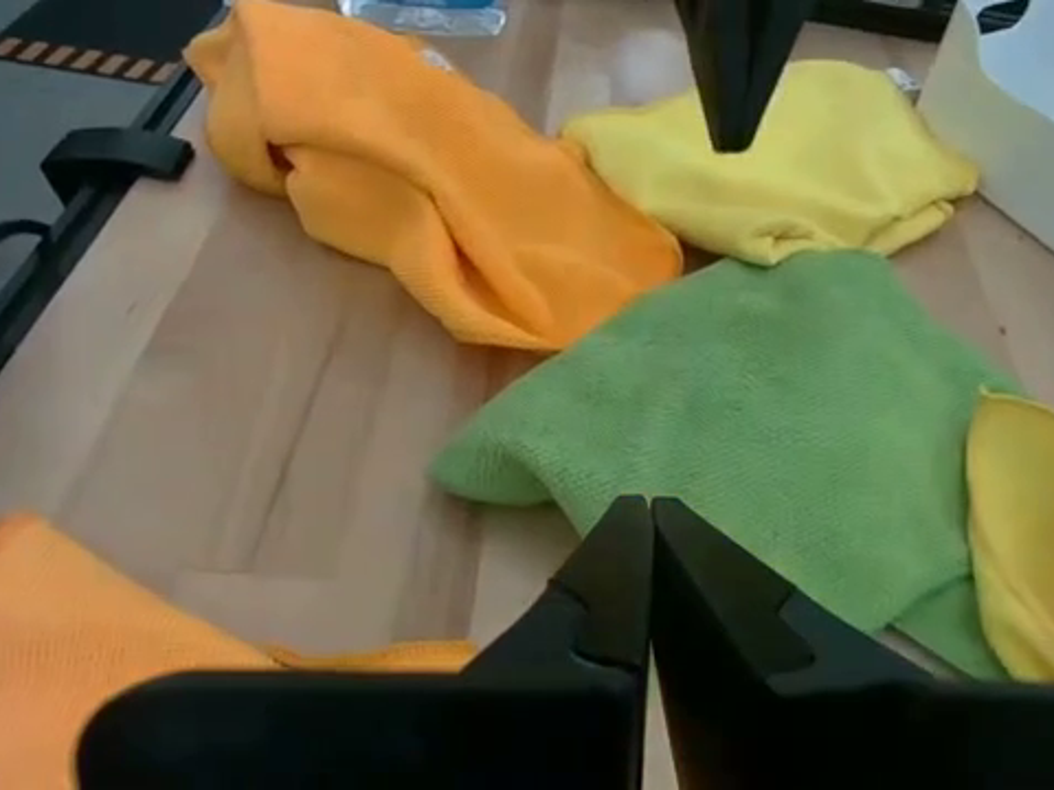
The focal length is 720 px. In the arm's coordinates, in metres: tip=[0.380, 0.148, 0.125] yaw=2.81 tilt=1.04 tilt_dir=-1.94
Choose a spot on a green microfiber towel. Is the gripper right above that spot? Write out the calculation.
Green microfiber towel: at (765, 398)
Spot straight below the gripper: (591, 736)
Offset right in the image ≈ 0.056 m
Offset up in the image ≈ 0.098 m
Image right, in the arm's axes = (cos(yaw), sin(yaw)) = (cos(2.81), sin(2.81)) = (-0.946, 0.326)
Image up, in the arm's axes = (-sin(yaw), cos(yaw)) = (-0.326, -0.946)
Move = offset right * image right + offset up * image up = 0.056 * (-0.946, 0.326) + 0.098 * (-0.326, -0.946) = (-0.085, -0.074) m
Target = tip + move = (0.380, 0.148) + (-0.085, -0.074) = (0.295, 0.074) m
Distance to move = sqrt((-0.085)^2 + (-0.074)^2) = 0.113 m
Lined up (within 0.02 m)? 0.113 >= 0.02, so no
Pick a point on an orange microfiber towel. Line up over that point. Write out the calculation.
Orange microfiber towel: at (422, 183)
Spot straight below the gripper: (591, 736)
Offset right in the image ≈ -0.071 m
Offset up in the image ≈ 0.190 m
Image right, in the arm's axes = (cos(yaw), sin(yaw)) = (cos(2.81), sin(2.81)) = (-0.946, 0.326)
Image up, in the arm's axes = (-sin(yaw), cos(yaw)) = (-0.326, -0.946)
Move = offset right * image right + offset up * image up = -0.071 * (-0.946, 0.326) + 0.190 * (-0.326, -0.946) = (0.005, -0.203) m
Target = tip + move = (0.380, 0.148) + (0.005, -0.203) = (0.385, -0.055) m
Distance to move = sqrt(0.005^2 + (-0.203)^2) = 0.203 m
Lined up before the move (within 0.02 m)? 0.203 >= 0.02, so no
